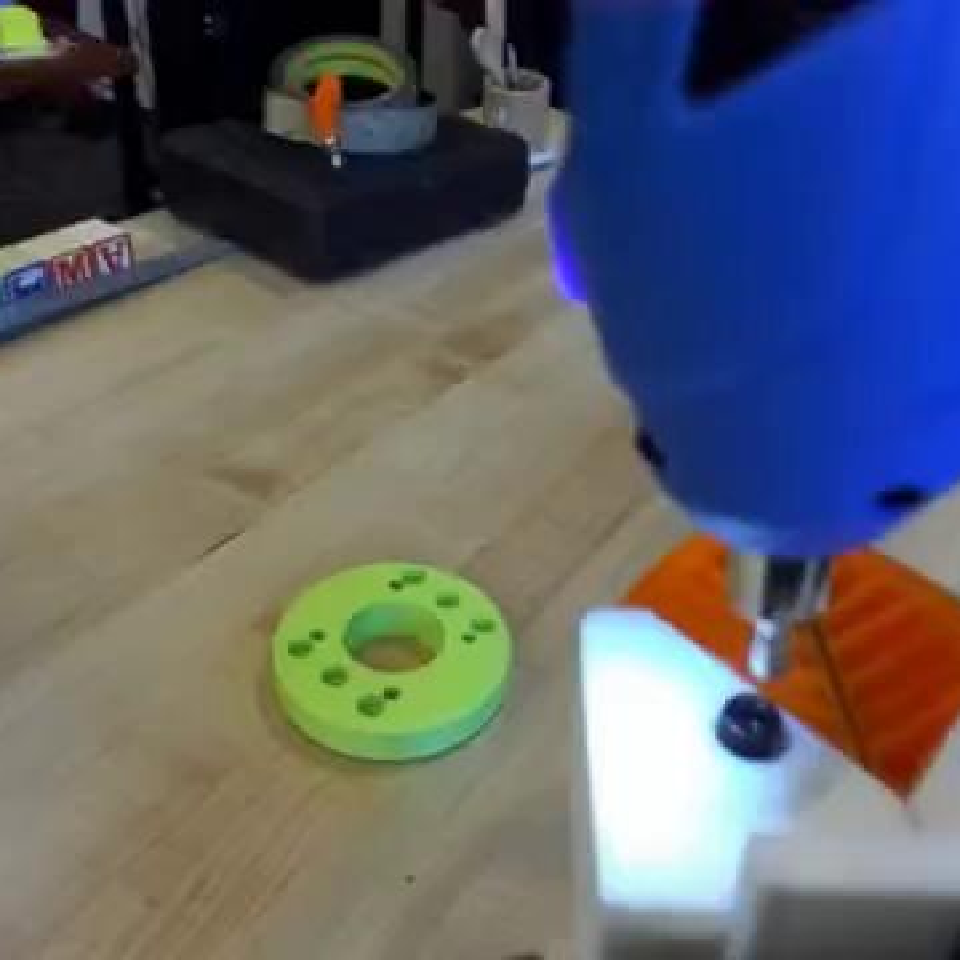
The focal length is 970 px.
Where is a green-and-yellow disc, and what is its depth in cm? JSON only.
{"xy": [393, 644], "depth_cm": 38.1}
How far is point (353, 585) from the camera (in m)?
0.385
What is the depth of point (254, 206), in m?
0.637
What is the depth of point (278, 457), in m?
0.483
